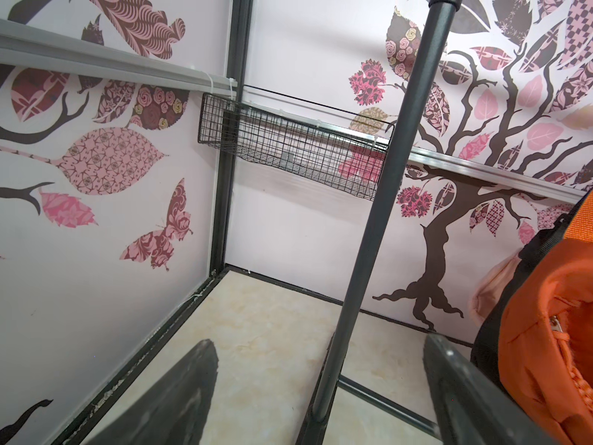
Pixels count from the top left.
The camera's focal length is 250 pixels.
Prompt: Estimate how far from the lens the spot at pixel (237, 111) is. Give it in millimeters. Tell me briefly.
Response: The spot at pixel (237, 111) has a depth from the camera of 571 millimeters.

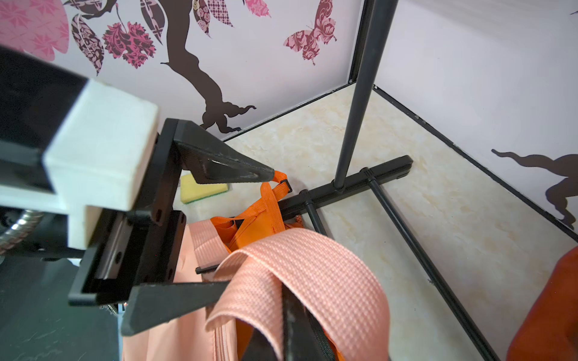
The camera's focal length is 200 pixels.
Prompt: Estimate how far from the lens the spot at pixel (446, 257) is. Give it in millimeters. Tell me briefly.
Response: The spot at pixel (446, 257) has a depth from the camera of 403 millimeters.

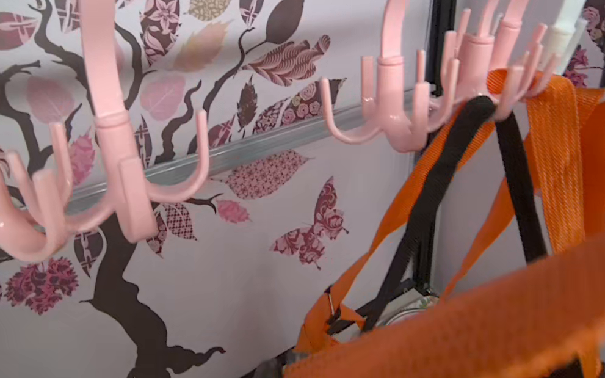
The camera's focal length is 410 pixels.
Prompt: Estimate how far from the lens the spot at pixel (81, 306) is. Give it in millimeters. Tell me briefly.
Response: The spot at pixel (81, 306) has a depth from the camera of 588 millimeters.

